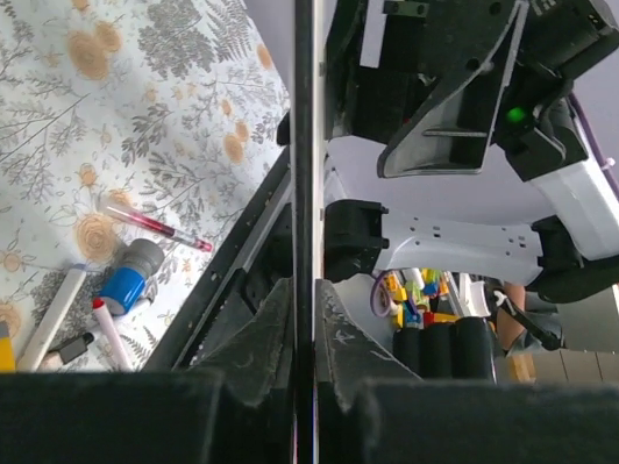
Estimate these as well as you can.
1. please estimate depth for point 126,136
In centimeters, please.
Looks like 47.5 centimeters.
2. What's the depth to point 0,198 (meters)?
I'd estimate 0.353 meters.
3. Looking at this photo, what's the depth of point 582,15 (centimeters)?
About 32.5 centimeters from the camera.
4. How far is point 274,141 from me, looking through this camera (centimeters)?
Its depth is about 74.1 centimeters.
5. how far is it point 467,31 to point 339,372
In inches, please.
Best guess: 10.1 inches.
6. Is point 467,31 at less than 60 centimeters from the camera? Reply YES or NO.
YES
